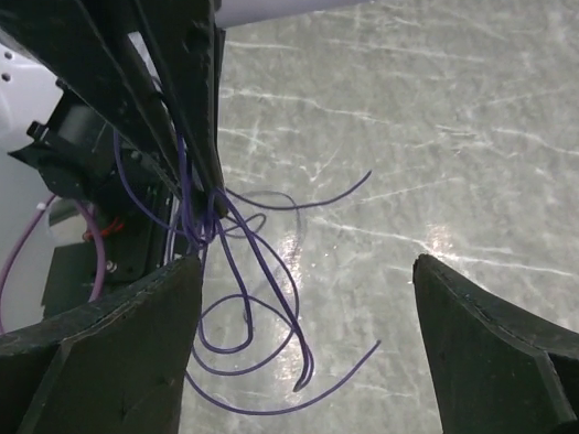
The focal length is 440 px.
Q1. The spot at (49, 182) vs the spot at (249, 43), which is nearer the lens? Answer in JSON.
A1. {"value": "spot at (49, 182)"}

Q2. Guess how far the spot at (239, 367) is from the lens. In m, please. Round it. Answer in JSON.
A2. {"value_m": 0.38}

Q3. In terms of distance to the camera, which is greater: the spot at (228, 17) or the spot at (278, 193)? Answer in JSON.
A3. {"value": "spot at (228, 17)"}

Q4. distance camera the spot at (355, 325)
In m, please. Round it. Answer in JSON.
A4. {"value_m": 0.37}

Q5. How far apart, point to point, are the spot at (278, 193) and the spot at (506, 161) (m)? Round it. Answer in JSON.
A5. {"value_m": 0.23}

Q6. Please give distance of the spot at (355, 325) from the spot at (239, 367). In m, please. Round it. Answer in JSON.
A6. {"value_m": 0.11}

